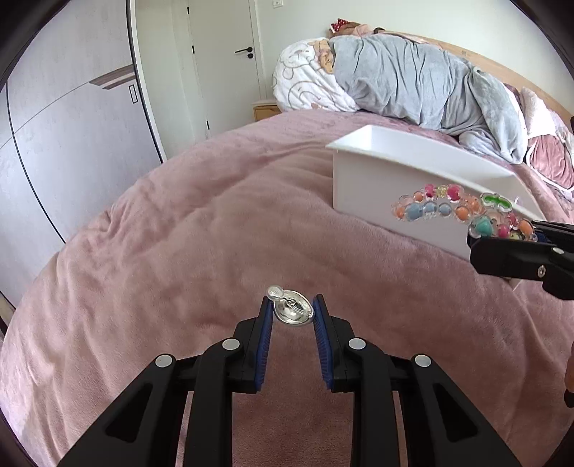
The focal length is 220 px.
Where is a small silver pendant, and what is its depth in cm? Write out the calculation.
Position in the image: (291, 311)
Endpoints: (285, 323), (293, 291)
Apparent span = sqrt((293 - 285)^2 + (323 - 291)^2) = 33 px
Physical span ≈ 1.8 cm
Distance from the camera = focal length * physical span / apparent span = 220 * 1.8 / 33 = 12.0 cm
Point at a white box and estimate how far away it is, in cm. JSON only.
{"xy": [362, 183], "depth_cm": 24.4}
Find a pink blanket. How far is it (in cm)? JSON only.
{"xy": [179, 258], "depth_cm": 22.8}
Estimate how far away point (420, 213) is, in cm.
9.6
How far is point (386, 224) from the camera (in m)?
0.260
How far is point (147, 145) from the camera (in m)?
1.169
